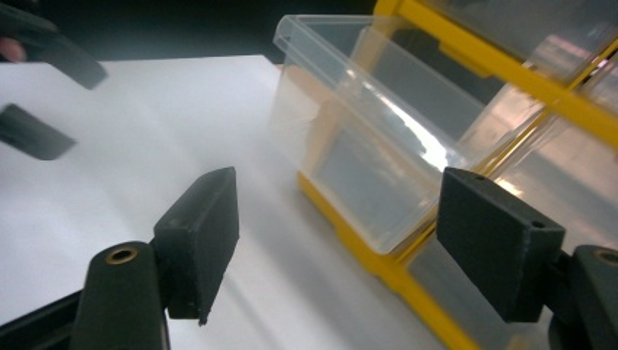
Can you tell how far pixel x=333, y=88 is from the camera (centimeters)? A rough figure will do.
17

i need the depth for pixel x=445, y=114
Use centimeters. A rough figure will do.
23

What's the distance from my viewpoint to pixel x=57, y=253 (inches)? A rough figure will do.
9

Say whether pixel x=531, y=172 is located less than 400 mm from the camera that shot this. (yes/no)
Yes.

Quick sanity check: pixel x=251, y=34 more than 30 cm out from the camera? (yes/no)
Yes.

